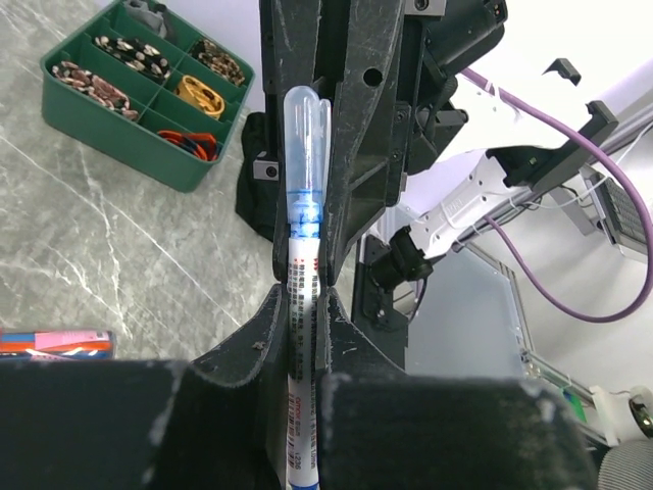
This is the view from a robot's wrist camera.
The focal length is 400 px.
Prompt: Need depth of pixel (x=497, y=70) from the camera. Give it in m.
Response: approx. 0.713 m

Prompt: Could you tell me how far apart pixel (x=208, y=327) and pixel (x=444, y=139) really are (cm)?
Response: approx. 36.7 cm

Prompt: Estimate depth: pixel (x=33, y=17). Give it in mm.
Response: approx. 603 mm

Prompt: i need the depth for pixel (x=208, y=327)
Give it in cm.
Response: approx. 51.4 cm

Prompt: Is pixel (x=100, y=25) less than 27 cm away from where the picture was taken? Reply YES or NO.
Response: NO

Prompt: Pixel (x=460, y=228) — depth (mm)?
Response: approx. 591 mm

